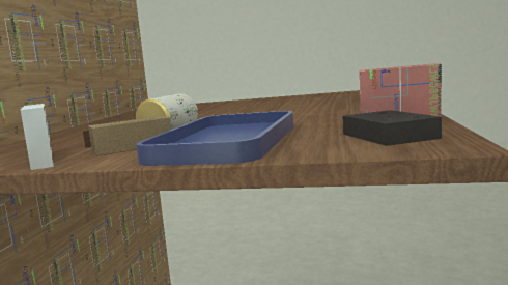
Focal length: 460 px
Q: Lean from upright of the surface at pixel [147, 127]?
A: about 0°
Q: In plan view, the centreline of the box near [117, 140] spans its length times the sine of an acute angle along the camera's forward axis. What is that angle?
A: about 28°
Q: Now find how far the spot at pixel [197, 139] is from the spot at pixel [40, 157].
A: about 23.8 centimeters
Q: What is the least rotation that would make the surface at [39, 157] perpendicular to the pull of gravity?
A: about 90°
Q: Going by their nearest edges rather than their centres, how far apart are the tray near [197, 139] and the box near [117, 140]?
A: about 0.8 centimeters
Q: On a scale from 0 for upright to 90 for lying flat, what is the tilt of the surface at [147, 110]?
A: about 0°
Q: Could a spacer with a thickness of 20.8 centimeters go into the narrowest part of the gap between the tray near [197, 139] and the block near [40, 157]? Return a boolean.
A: false
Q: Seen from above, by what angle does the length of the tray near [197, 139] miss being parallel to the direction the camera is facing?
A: about 14°
